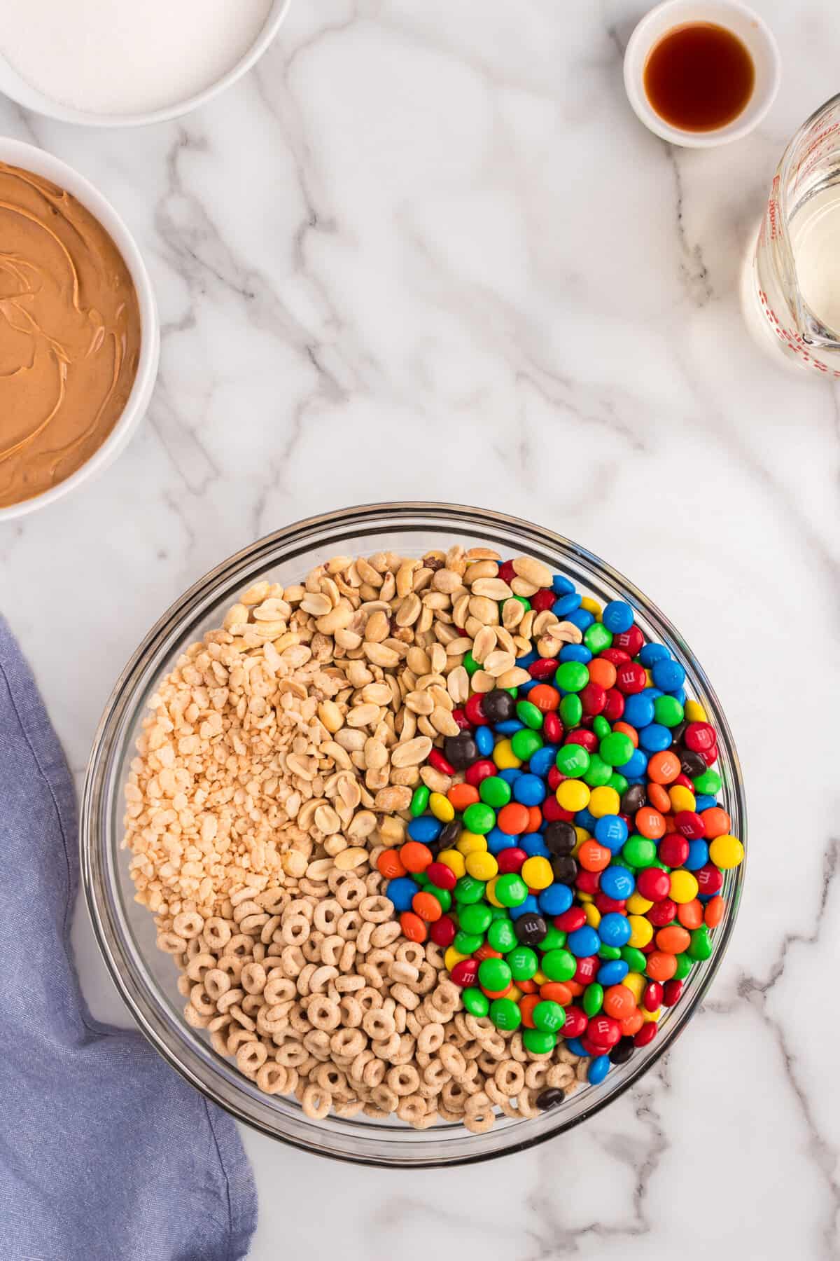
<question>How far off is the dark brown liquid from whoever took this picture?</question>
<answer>I'd say 0.669m.</answer>
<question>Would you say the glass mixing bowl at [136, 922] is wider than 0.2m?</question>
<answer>yes</answer>
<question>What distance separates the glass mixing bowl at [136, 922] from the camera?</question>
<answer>It's roughly 0.629m from the lens.</answer>
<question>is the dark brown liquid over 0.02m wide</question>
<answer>yes</answer>
